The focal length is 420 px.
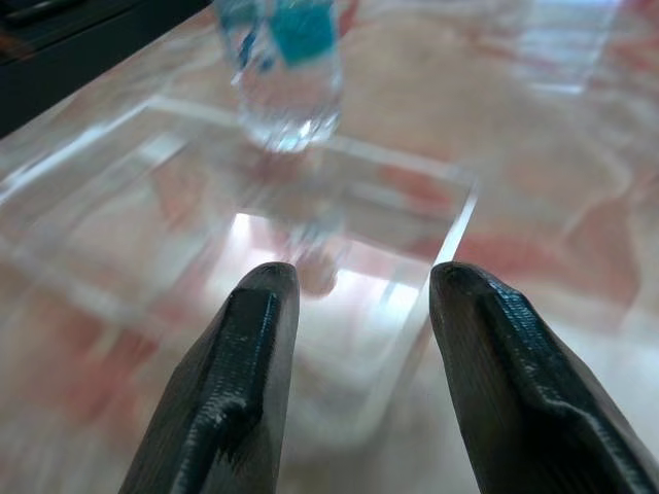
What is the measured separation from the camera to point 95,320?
0.464ft

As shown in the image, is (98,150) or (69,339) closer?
(69,339)

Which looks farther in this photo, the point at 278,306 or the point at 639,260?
the point at 639,260

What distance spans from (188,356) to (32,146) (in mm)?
219

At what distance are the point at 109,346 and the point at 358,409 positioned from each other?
0.271ft

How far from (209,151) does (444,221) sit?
0.394ft

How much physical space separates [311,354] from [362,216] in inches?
2.54

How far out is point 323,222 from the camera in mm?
169

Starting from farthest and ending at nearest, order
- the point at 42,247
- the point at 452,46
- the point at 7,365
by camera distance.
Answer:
the point at 452,46 → the point at 42,247 → the point at 7,365

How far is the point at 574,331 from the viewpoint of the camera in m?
0.129

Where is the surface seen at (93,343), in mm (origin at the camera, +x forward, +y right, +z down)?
(136, -78, 33)

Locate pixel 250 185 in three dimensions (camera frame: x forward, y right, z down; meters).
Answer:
(0.188, -0.037, -0.026)

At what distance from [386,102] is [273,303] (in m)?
0.186

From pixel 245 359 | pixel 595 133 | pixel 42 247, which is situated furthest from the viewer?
pixel 595 133

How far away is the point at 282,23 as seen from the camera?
0.165 m

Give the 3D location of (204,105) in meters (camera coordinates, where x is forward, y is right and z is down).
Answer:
(0.242, -0.074, -0.080)

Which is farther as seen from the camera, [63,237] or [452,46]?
[452,46]

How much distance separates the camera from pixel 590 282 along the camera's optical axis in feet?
0.466

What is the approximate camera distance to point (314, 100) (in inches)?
7.82

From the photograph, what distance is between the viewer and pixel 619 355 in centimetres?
12.3

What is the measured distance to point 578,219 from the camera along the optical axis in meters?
0.163

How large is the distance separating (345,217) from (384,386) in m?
0.073

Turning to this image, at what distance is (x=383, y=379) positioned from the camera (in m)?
0.121
